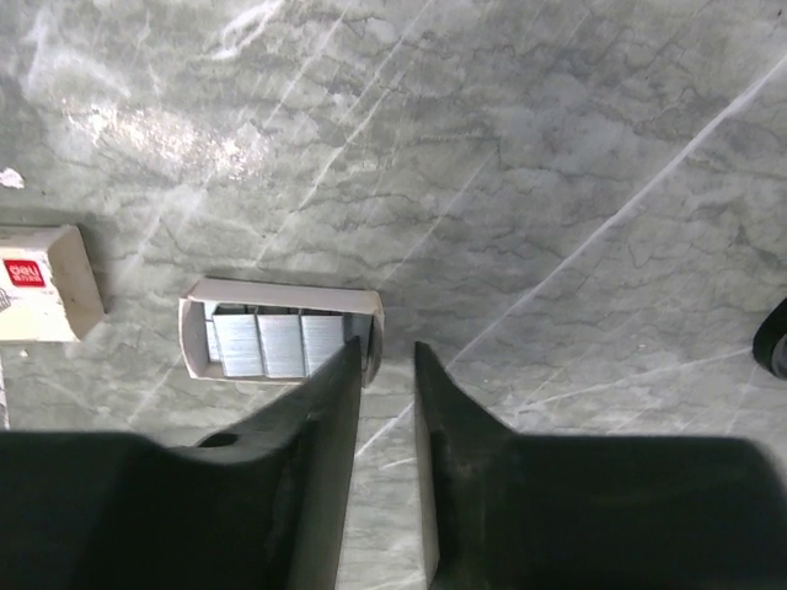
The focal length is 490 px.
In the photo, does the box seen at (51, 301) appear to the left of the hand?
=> Yes
